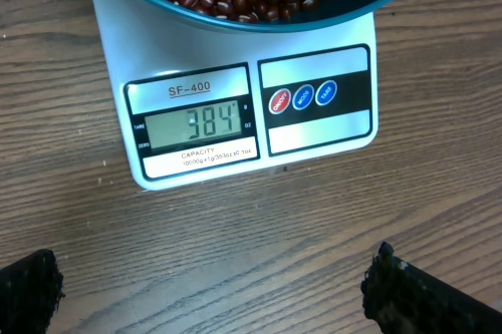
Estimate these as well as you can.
the white scale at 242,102 along-axis distance ahead of gripper:
11 cm
the display at 209,122 distance (gripper tips):
10 cm
left or right from the jaws to the white scale:
right
